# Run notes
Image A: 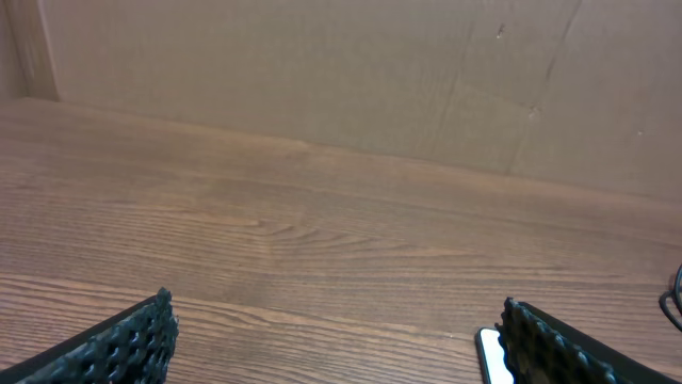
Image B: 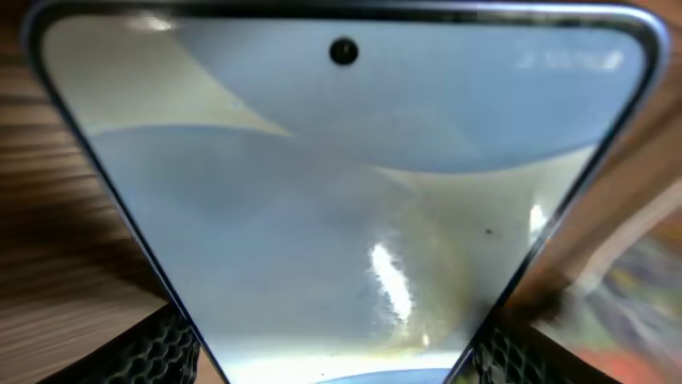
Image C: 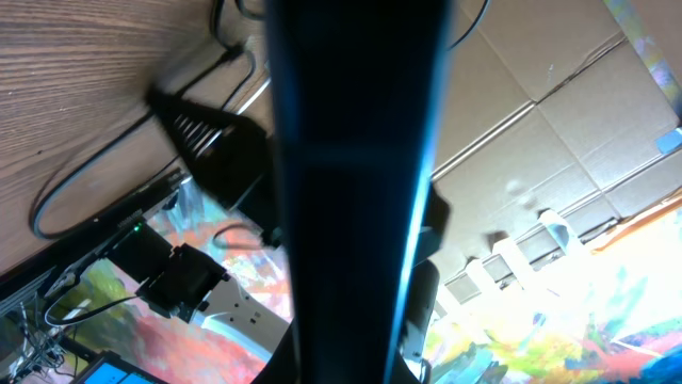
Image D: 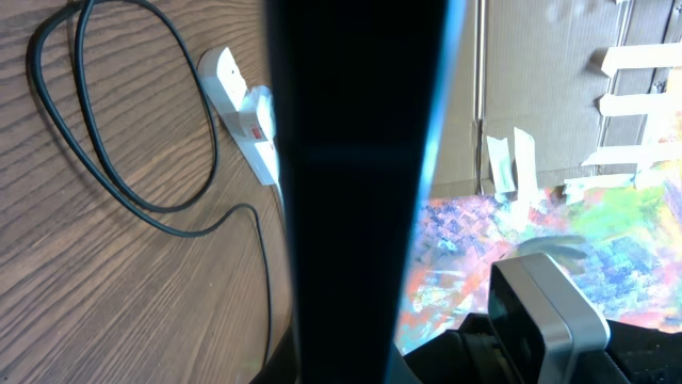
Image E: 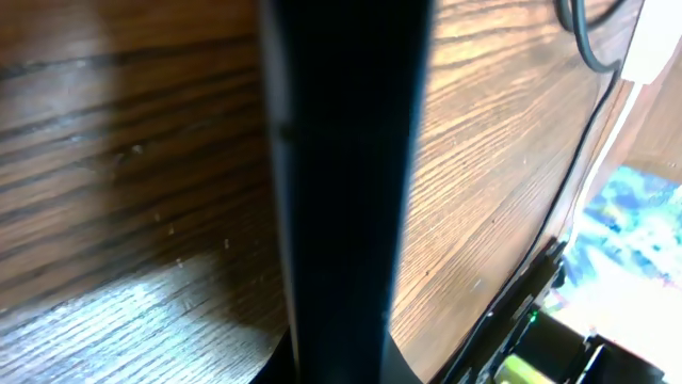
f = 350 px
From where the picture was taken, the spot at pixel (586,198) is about 0.518 meters away.
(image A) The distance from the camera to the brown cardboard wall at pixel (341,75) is 0.573 meters.
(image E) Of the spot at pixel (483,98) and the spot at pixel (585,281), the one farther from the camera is the spot at pixel (585,281).
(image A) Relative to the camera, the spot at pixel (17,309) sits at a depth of 0.261 meters.
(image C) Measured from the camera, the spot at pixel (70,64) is 0.163 meters away.
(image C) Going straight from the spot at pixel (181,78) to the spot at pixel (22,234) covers 0.179 meters.
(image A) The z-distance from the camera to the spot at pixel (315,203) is 0.455 meters.
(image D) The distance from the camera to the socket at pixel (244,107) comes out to 0.408 meters.
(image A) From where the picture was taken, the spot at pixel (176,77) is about 0.584 meters away.
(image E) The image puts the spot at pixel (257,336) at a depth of 0.121 meters.
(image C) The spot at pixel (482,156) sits 0.906 meters from the camera.
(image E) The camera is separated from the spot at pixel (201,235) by 0.087 meters.
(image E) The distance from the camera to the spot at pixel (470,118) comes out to 0.163 meters.
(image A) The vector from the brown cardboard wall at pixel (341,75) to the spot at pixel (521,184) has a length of 0.367 meters.
